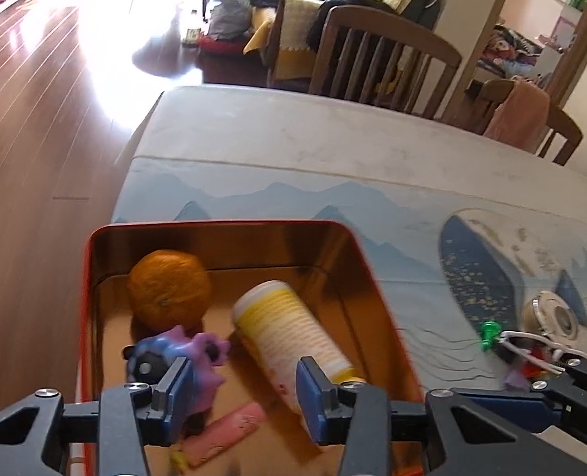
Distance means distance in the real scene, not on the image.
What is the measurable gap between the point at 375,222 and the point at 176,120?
0.250 metres

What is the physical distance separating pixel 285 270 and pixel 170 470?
173 millimetres

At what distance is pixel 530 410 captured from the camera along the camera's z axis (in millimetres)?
136

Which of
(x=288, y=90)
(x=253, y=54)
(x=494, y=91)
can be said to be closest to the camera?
(x=494, y=91)

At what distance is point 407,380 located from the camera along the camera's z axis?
8.86 inches

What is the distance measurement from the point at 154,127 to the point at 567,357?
49.5 cm

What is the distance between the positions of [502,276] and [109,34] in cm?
291.0

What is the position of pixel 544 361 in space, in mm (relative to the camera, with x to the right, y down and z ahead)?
(236, 107, 311)

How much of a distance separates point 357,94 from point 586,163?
2.702ft

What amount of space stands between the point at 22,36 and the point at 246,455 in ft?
10.499

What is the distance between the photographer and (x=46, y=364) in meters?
0.867

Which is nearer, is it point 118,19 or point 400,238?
point 400,238

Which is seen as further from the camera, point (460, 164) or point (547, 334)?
point (460, 164)

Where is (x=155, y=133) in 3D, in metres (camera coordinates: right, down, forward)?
(-0.148, -0.117, 0.418)

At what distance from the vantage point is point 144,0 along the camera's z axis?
275.0cm

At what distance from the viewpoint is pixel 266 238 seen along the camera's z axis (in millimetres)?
287

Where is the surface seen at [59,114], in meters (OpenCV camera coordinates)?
(-1.075, -0.610, 1.624)

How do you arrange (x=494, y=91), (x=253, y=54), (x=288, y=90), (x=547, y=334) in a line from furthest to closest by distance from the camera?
(x=253, y=54) > (x=288, y=90) > (x=494, y=91) > (x=547, y=334)

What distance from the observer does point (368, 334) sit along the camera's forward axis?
26.8 centimetres

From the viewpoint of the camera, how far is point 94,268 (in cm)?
23.3

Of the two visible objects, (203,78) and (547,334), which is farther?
(203,78)

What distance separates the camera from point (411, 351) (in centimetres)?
31.1

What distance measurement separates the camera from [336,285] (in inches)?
12.15
